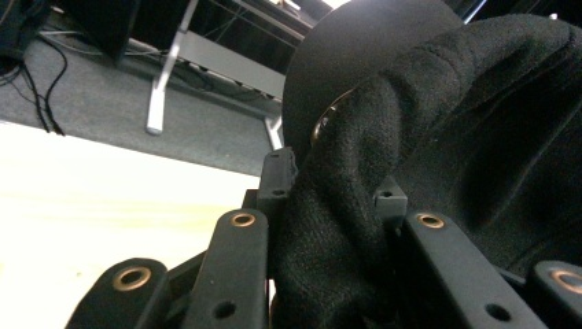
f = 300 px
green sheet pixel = Green sheet not visible.
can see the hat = Yes.
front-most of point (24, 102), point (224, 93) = point (24, 102)
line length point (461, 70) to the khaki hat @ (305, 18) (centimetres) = Khaki hat not found.
